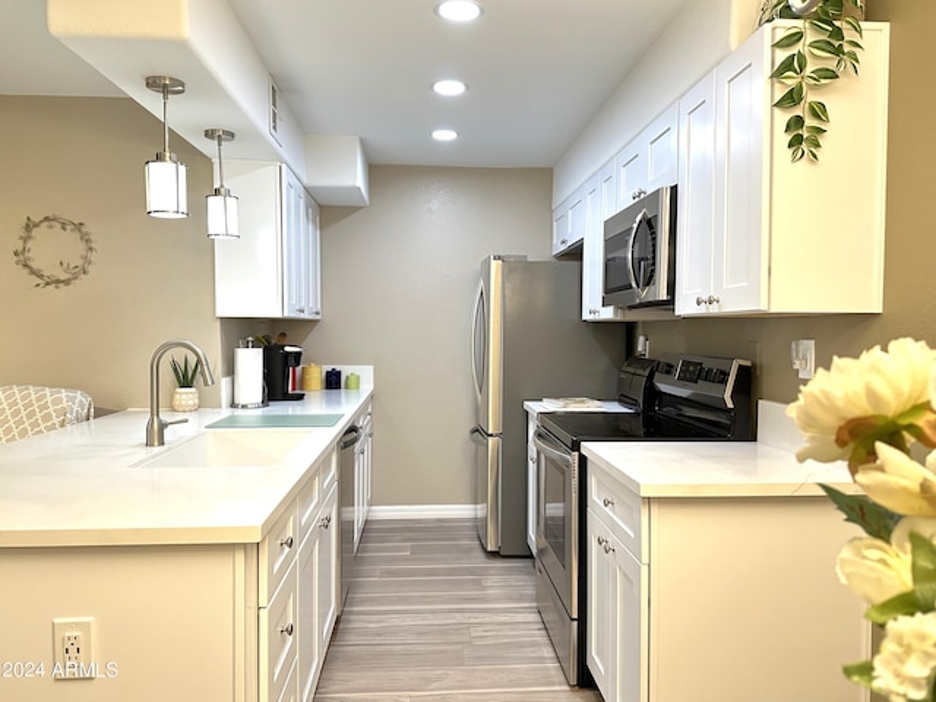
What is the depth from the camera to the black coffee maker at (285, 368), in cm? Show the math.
Opposite edges: (283, 344), (283, 401)
True size across the view ≈ 31.6 cm
Size in the image = 401 - 344 = 57 px
Focal length ≈ 670 px
Depth = focal length · true size / size in the image = 670 · 31.6 / 57 = 371.4 cm
